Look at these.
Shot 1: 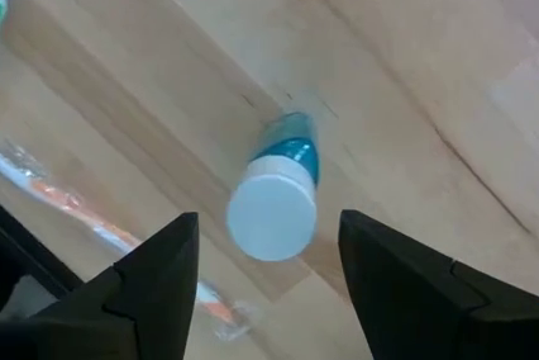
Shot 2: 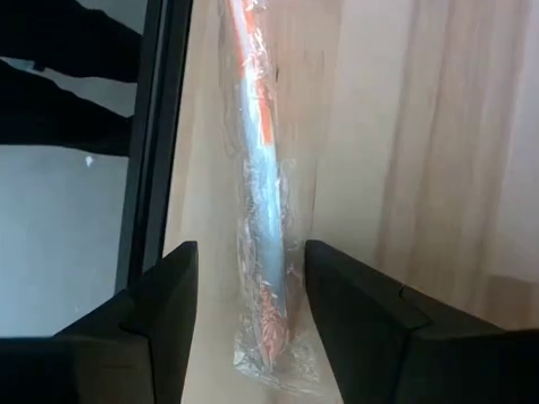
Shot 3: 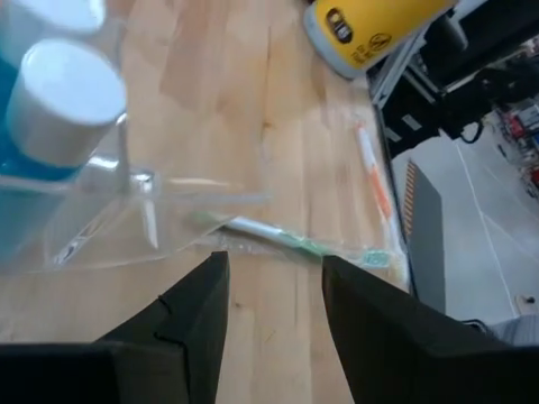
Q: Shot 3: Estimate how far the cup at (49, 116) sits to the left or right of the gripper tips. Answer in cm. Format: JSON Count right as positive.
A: {"right_cm": -4.9}
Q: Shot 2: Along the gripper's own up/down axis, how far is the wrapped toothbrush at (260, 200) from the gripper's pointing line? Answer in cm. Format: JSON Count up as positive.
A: {"up_cm": 1.7}
